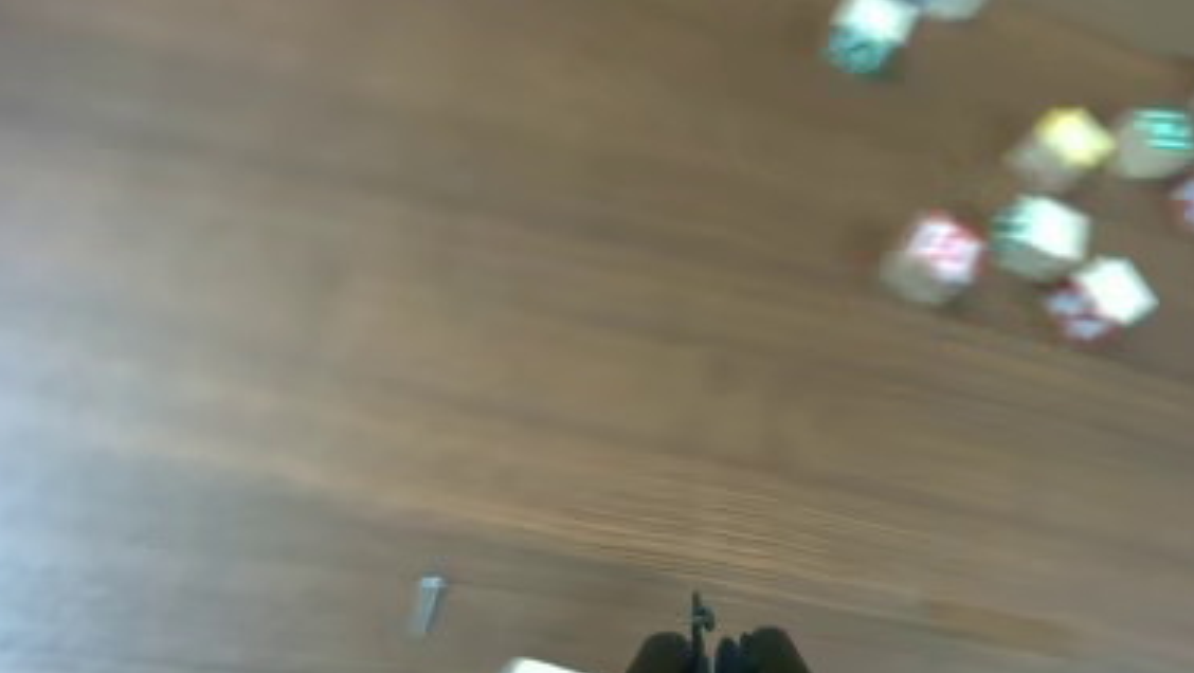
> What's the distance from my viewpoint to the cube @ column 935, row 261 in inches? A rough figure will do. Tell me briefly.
Maybe 20 inches.
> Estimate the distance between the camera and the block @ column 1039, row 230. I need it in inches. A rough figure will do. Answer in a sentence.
The camera is 21 inches from the block @ column 1039, row 230.
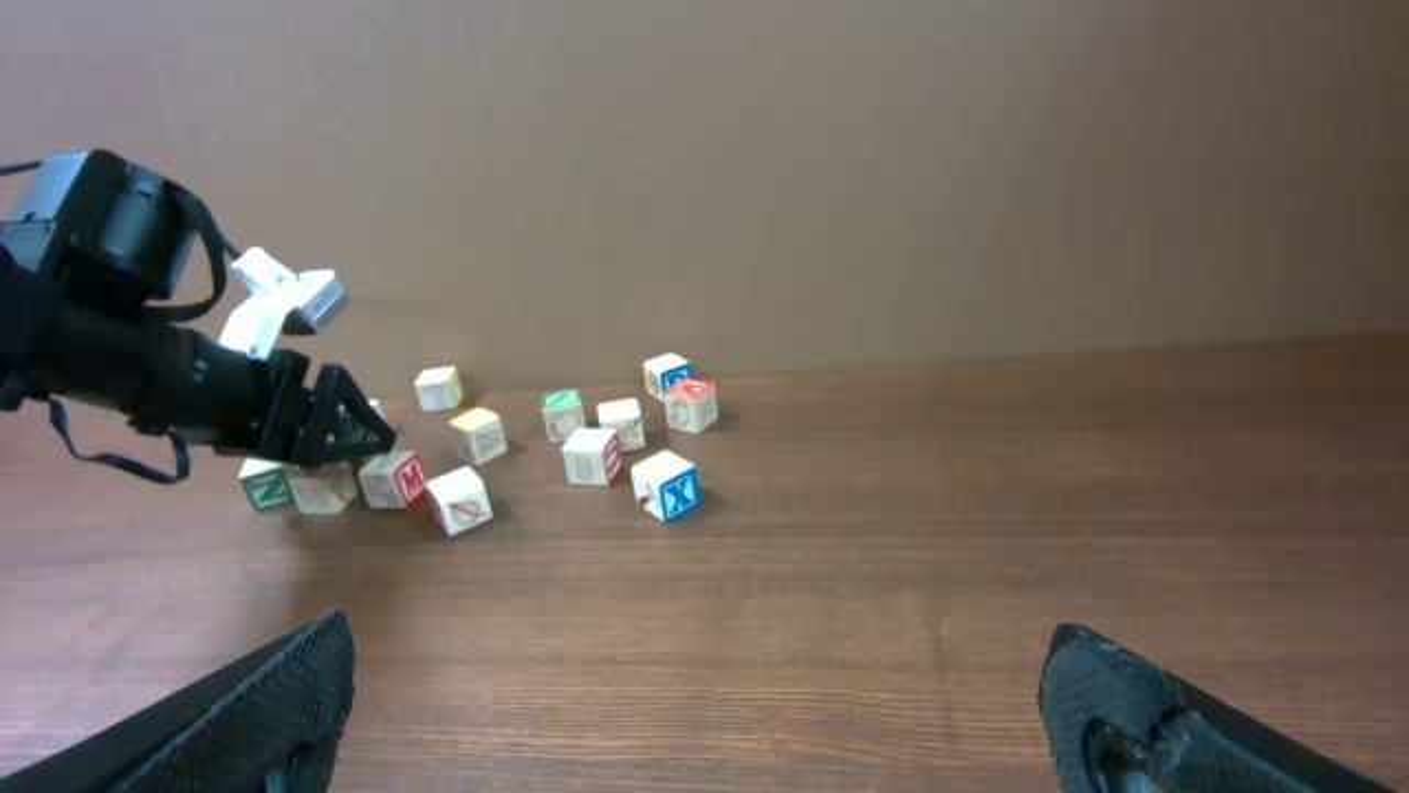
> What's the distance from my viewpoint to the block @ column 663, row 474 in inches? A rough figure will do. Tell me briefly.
Maybe 18 inches.
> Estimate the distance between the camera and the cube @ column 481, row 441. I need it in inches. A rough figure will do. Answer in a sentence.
The camera is 21 inches from the cube @ column 481, row 441.
